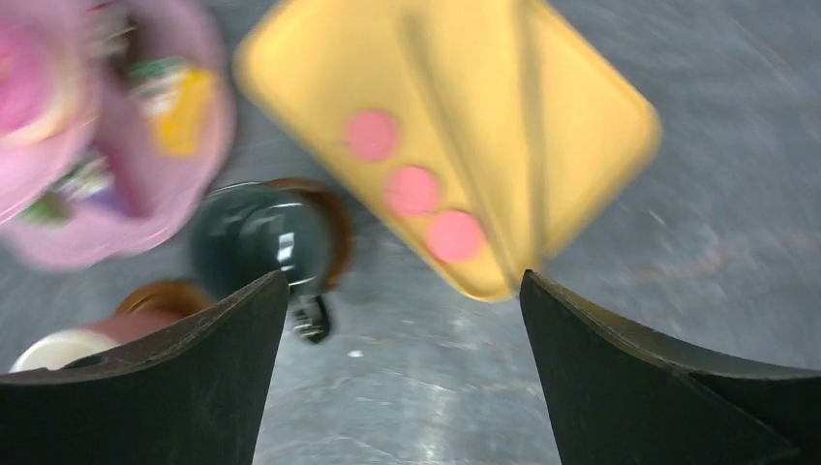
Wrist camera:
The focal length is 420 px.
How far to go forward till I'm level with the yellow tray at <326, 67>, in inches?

Approximately 10.2 in

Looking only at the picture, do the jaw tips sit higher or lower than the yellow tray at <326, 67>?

Lower

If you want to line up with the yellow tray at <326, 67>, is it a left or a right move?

Left

